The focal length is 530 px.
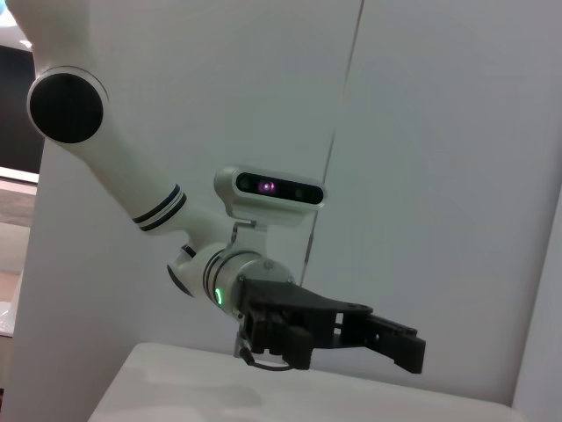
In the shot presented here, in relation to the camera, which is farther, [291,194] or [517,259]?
[517,259]

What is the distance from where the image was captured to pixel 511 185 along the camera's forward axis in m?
0.812

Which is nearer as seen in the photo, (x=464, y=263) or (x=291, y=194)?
(x=291, y=194)

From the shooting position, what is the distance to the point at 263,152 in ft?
2.473

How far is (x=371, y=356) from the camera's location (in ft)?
2.694

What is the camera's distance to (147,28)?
71.3 cm

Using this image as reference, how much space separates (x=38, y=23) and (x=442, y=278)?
638mm

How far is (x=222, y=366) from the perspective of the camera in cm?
74.1

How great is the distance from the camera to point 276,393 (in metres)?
0.691

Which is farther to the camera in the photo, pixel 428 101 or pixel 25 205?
pixel 25 205

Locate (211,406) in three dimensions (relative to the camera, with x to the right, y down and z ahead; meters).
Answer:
(-0.087, 0.223, 0.618)

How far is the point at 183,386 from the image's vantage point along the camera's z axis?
655 mm

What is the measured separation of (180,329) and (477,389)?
47.6 cm

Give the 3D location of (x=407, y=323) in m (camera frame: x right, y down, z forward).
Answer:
(0.187, 0.171, 0.822)

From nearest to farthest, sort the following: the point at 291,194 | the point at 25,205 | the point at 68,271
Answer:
1. the point at 291,194
2. the point at 68,271
3. the point at 25,205

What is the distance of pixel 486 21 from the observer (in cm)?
77.2

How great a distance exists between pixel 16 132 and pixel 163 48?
4.833 metres

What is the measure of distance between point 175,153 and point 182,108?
62mm

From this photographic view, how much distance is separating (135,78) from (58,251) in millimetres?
258

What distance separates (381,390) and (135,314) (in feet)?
1.222

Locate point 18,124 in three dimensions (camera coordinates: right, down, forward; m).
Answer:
(-2.460, -0.812, 4.916)

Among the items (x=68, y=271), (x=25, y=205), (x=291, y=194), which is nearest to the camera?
(x=291, y=194)

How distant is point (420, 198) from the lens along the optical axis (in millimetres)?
795
